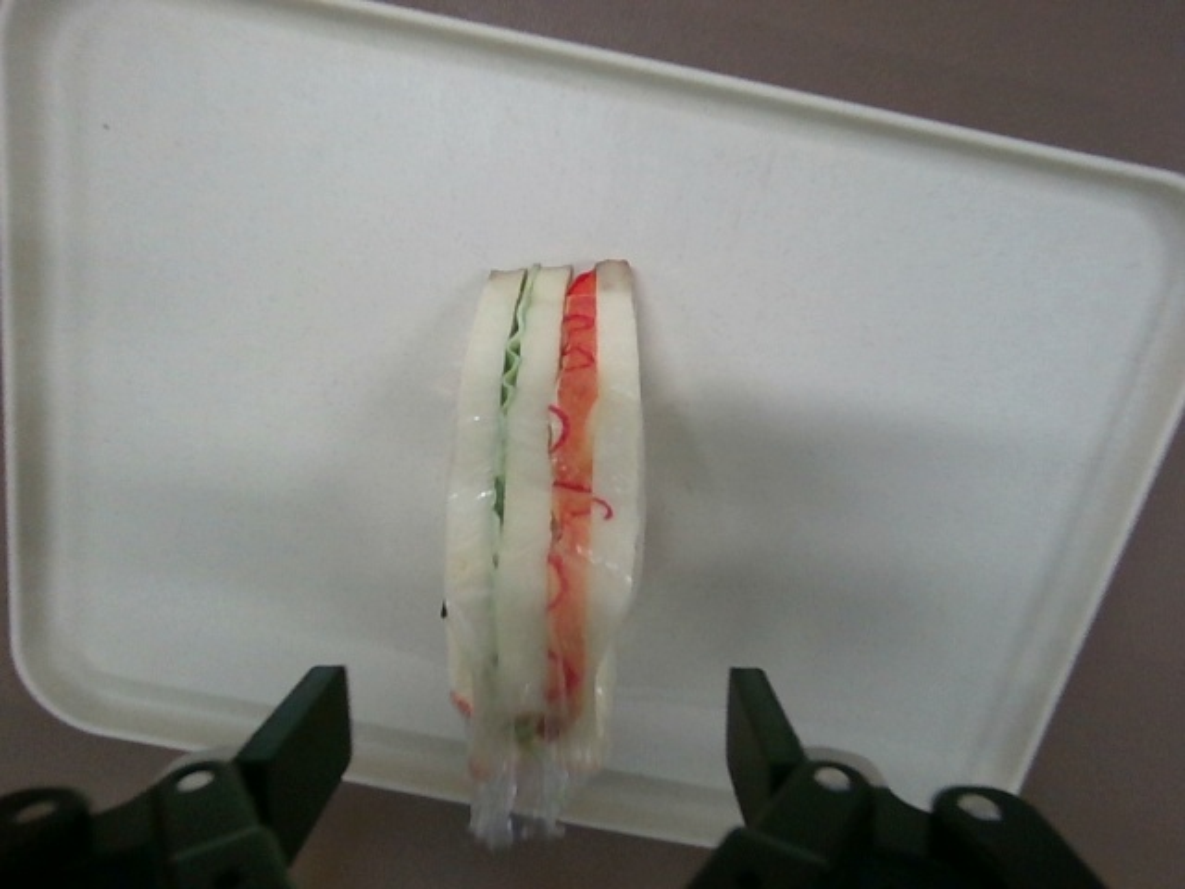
**Question:** hey, in this photo is the sandwich on the left or right side of the cream tray at (889, 371)?
**Answer:** left

**Question:** Is the sandwich wider than a width of 95 mm?
**Answer:** No.

**Question:** Down or up: in the picture, where is the sandwich compared with the cream tray at (889, 371)?
**Answer:** down

